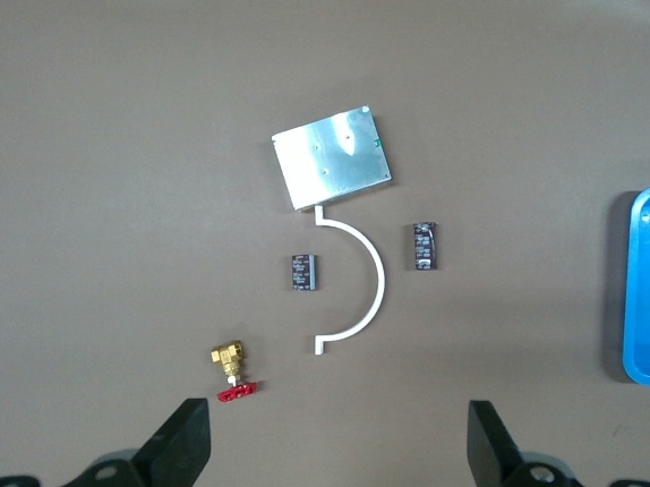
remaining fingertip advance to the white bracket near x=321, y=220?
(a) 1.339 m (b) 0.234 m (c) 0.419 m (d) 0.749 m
(c) 0.419 m
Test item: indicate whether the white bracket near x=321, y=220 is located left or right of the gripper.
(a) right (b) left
(b) left
